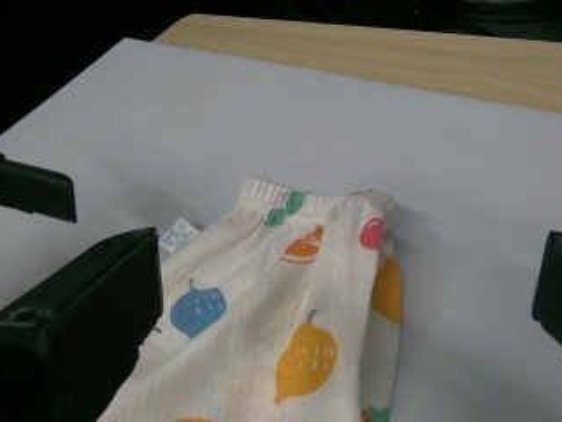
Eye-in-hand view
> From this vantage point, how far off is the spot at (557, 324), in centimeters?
7.7cm
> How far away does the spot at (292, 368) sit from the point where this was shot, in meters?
0.156m
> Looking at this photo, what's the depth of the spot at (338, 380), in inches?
5.9in
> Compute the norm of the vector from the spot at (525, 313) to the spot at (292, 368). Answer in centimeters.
9.9cm
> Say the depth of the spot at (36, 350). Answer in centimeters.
5.5cm
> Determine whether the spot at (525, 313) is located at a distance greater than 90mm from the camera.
yes
